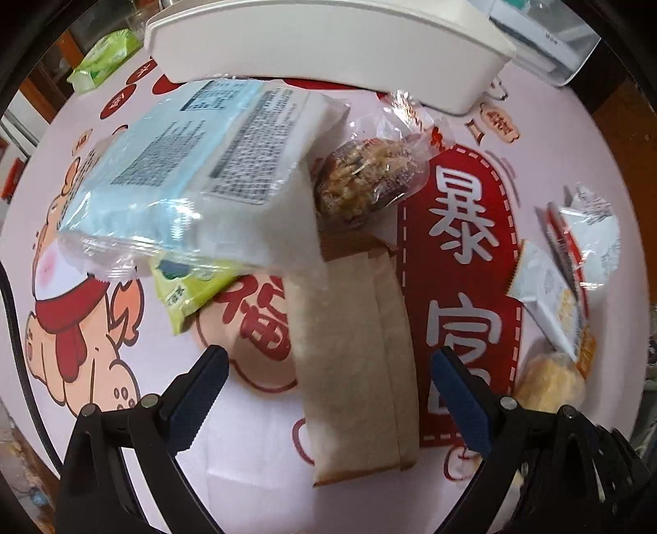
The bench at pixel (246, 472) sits 10.9 cm from the camera.
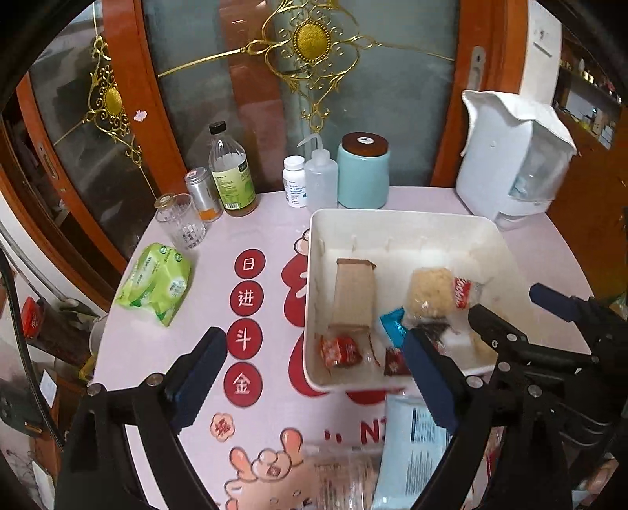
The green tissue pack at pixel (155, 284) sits 34.2 cm from the camera.
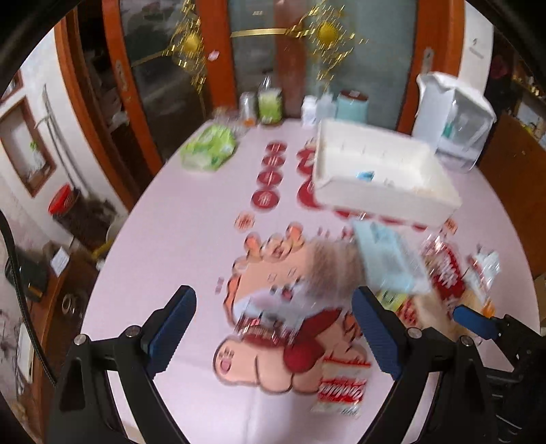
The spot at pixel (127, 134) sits 95.2 cm from the camera.
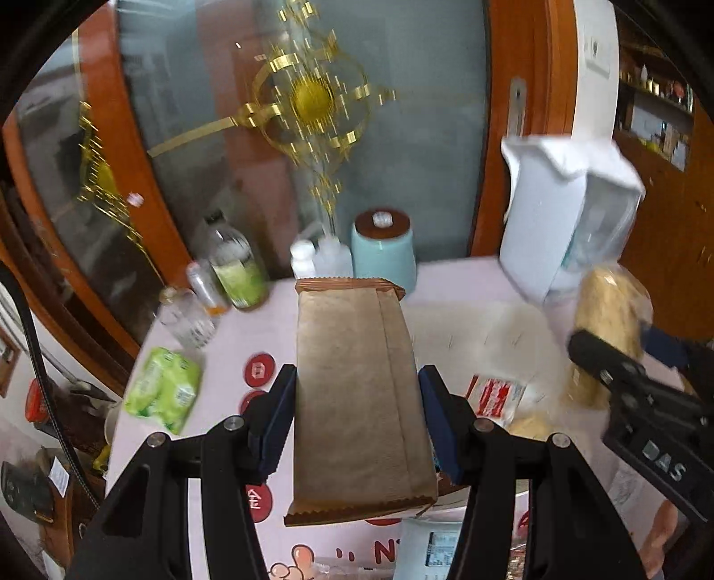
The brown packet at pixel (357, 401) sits 10.7 cm from the camera.
